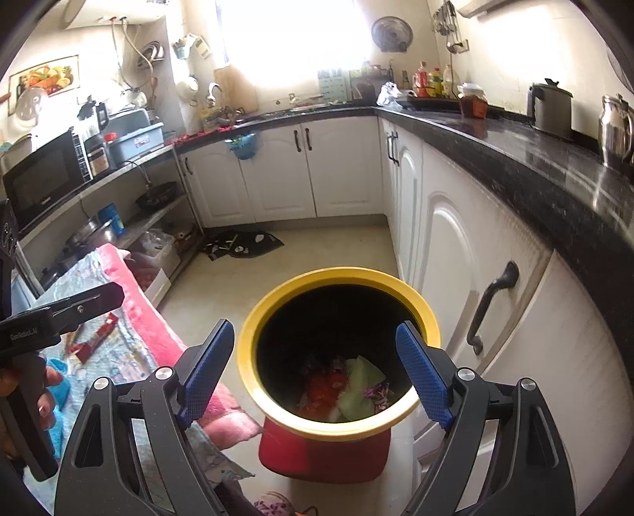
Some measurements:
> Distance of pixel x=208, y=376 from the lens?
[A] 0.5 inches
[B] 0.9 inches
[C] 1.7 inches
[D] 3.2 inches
D
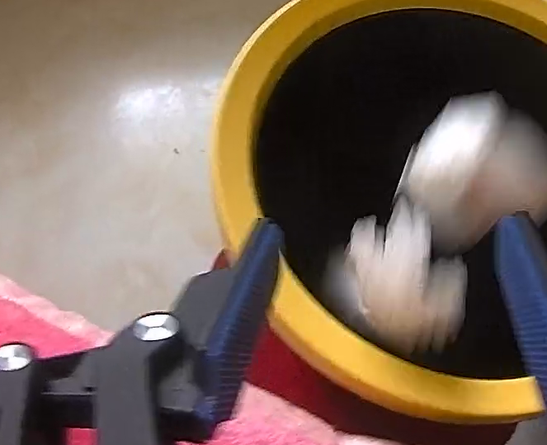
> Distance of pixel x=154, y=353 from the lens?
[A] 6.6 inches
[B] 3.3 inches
B
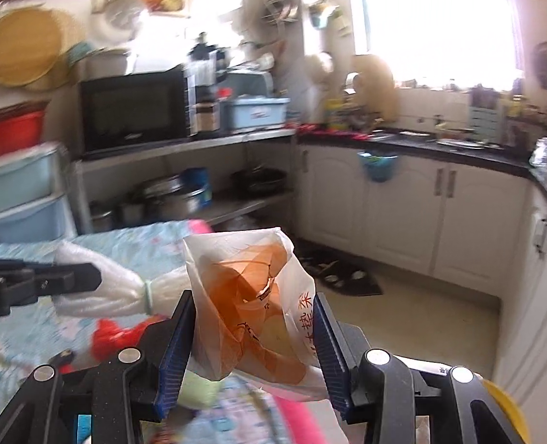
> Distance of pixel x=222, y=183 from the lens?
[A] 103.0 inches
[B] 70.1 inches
B
